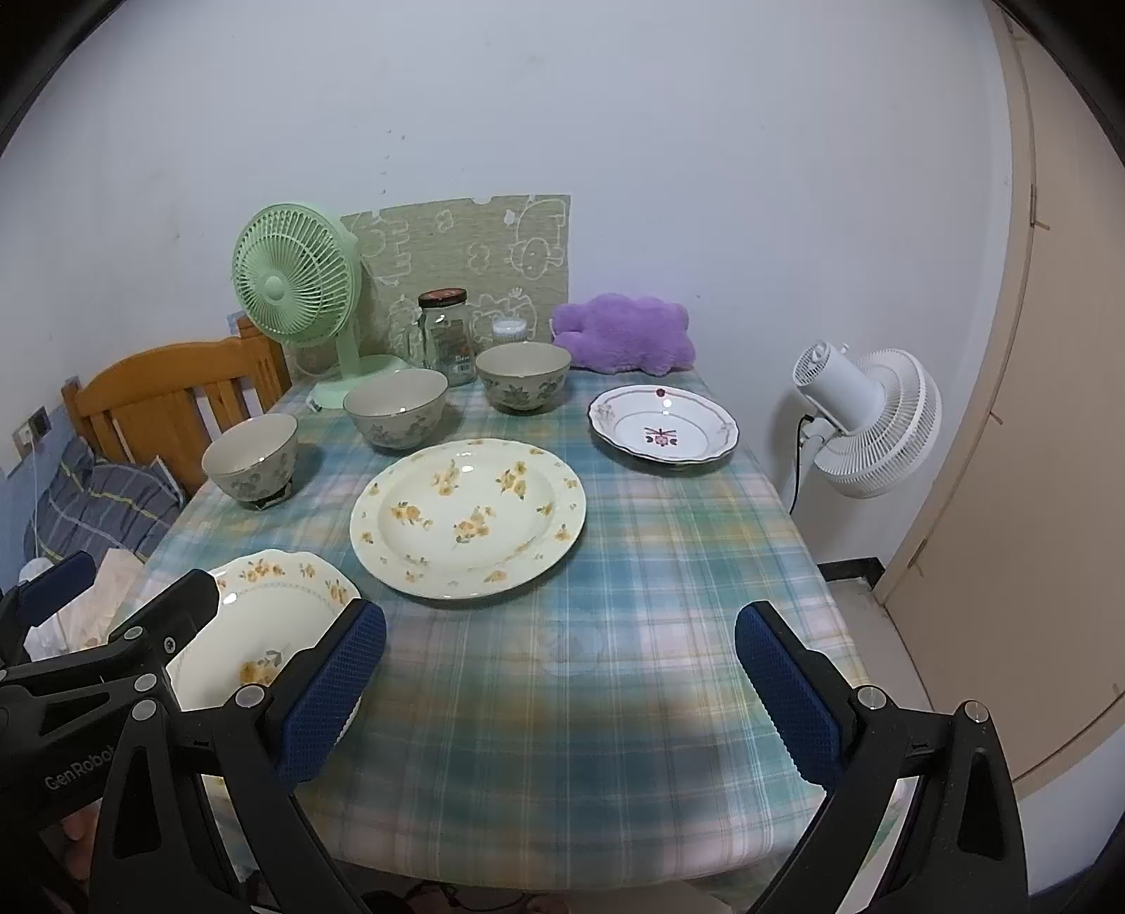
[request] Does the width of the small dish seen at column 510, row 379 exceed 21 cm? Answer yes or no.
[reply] No.
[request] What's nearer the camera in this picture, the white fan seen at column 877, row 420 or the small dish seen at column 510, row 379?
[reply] The small dish.
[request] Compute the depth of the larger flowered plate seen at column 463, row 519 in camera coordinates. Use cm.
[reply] ~39.0 cm.
